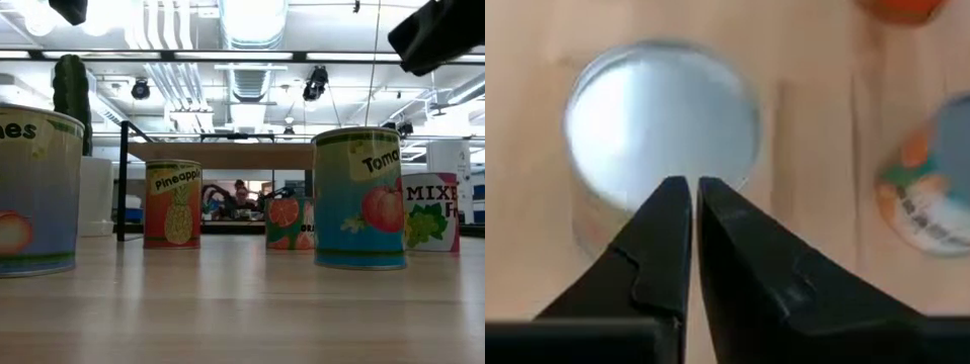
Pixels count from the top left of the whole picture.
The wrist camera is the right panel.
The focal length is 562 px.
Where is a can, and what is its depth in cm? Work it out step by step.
Pixel: (661, 125)
Opposite edges: (573, 163), (748, 86)
Size in pixels = √((748 − 573)² + (163 − 86)²) = 191 px
Physical size ≈ 6.5 cm
Distance = focal length × physical size / size in pixels = 562 × 6.5 / 191 = 19.1 cm
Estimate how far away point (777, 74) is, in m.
0.315
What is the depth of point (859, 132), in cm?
30.1
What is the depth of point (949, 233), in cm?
25.2
